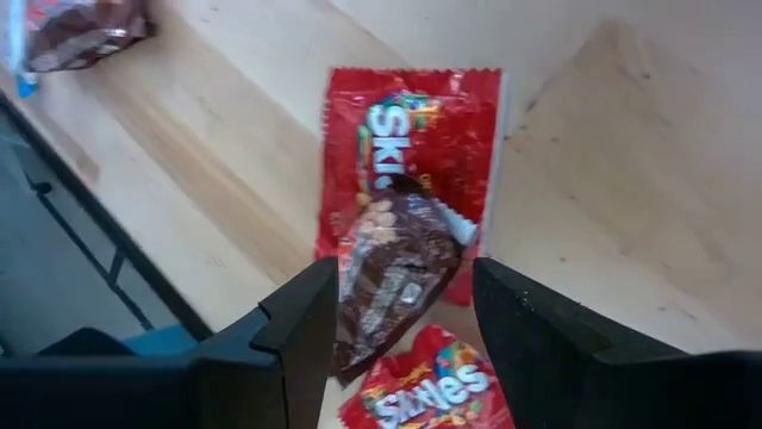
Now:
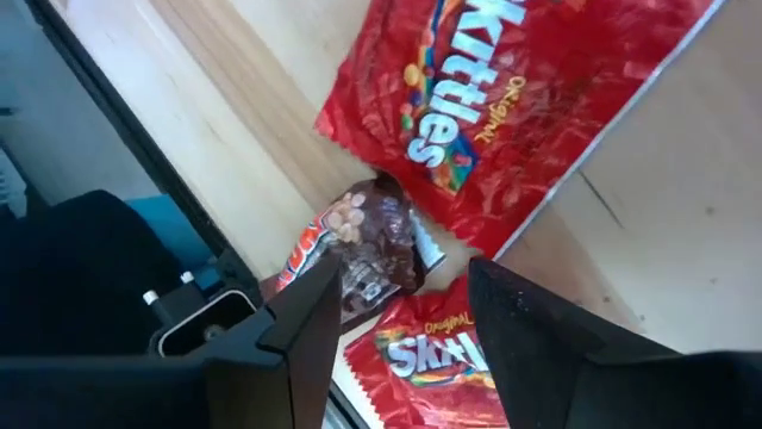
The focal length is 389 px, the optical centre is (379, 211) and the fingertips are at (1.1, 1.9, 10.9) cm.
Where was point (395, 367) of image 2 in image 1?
[384, 422]
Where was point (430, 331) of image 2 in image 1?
[403, 384]
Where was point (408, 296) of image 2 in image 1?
[384, 358]
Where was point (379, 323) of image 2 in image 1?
[364, 384]
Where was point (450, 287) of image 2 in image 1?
[413, 346]
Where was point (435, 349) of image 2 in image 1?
[412, 400]
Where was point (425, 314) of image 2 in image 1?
[399, 371]
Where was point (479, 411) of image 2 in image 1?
out of view
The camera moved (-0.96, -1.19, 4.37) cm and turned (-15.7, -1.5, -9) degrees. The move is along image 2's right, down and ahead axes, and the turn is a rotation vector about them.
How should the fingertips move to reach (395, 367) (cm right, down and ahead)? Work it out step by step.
Match in image 1: (384, 422)
Lens distortion: small
With the camera's turn undone = (384, 422) rotated by (15.7, 1.5, 9) degrees = (371, 299)
Parallax in y = 299 - 367 = -68 px
Pixels from centre = 299 - 211 = 88 px
Depth = (focal length × move down - pixels from centre × move ahead) / parallax = (389 × (-1.19) - 88 × 4.37) / (-68) = (-462.91 - 384.56) / (-68) = -847.47 / (-68) = 12.5 cm
Right of the camera = (x - centre x) × depth / focal length = (395 - 379) × 12.5 / 389 = 0.5 cm
Down from the camera = (y - centre y) × depth / focal length = (367 - 211) × 12.5 / 389 = 5.0 cm
Offset = (right, down, depth) - fingertips = (0.5, 5.0, 12.5) - (1.1, 1.9, 10.9) = (-0.6, 3.1, 1.6) cm
Between the fingers? no
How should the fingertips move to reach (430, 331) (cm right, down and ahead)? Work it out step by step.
Match in image 1: (403, 384)
Lens distortion: small
With the camera's turn undone = (403, 384) rotated by (15.7, 1.5, 9) degrees = (394, 270)
Parallax in y = 270 - 331 = -61 px
Pixels from centre = 270 - 211 = 59 px
Depth = (focal length × move down - pixels from centre × move ahead) / parallax = (389 × (-1.19) - 59 × 4.37) / (-61) = (-462.91 - 257.83) / (-61) = -720.74 / (-61) = 11.8 cm
Right of the camera = (x - centre x) × depth / focal length = (430 - 379) × 11.8 / 389 = 1.5 cm
Down from the camera = (y - centre y) × depth / focal length = (331 - 211) × 11.8 / 389 = 3.6 cm
Offset = (right, down, depth) - fingertips = (1.5, 3.6, 11.8) - (1.1, 1.9, 10.9) = (0.4, 1.7, 0.9) cm
Between the fingers? no
